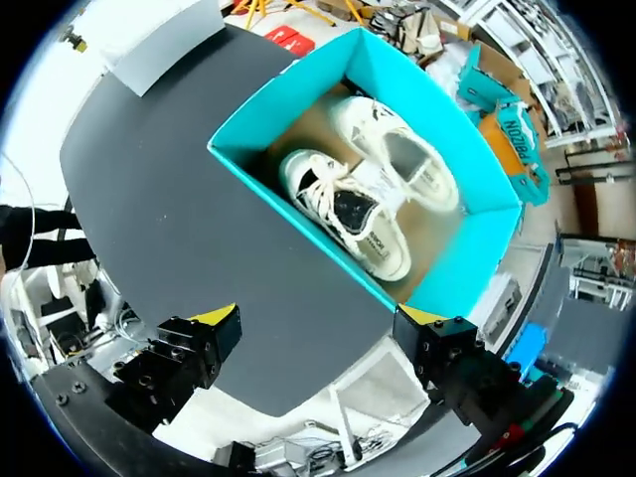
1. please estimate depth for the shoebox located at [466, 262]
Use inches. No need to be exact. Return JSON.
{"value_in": 12}
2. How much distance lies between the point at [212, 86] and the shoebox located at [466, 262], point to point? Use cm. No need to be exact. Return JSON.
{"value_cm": 60}
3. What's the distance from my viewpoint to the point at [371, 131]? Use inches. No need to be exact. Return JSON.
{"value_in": 11}
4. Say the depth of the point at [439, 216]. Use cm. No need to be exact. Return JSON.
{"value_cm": 37}
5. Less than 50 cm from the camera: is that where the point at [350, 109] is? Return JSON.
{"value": true}
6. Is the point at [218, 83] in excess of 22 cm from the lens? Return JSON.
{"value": true}
